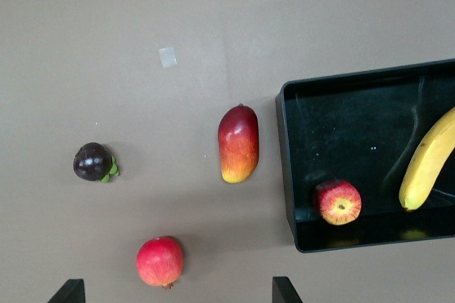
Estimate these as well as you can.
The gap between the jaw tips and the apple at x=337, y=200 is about 372 mm.
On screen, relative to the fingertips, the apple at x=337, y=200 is higher.
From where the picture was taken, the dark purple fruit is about 493 mm away.
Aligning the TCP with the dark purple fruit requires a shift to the left.
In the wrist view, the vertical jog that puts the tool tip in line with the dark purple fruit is 36 mm up.
